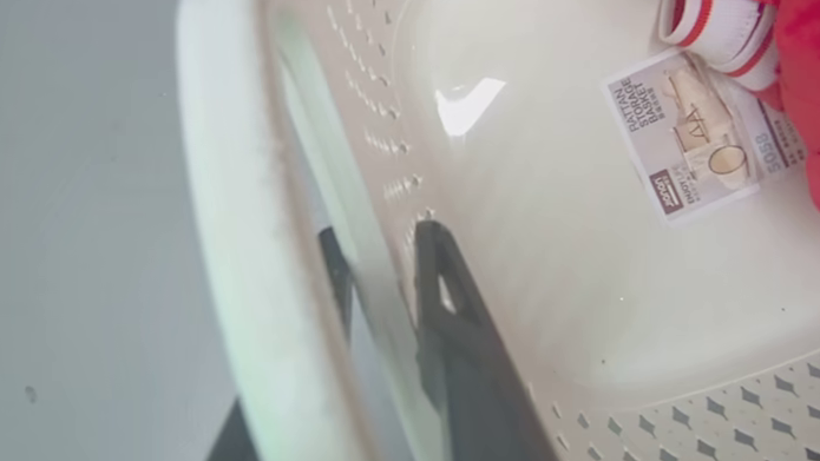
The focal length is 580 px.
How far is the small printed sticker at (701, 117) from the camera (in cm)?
26.8
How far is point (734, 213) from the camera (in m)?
0.264
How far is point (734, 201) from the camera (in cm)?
26.4
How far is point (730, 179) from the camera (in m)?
0.263
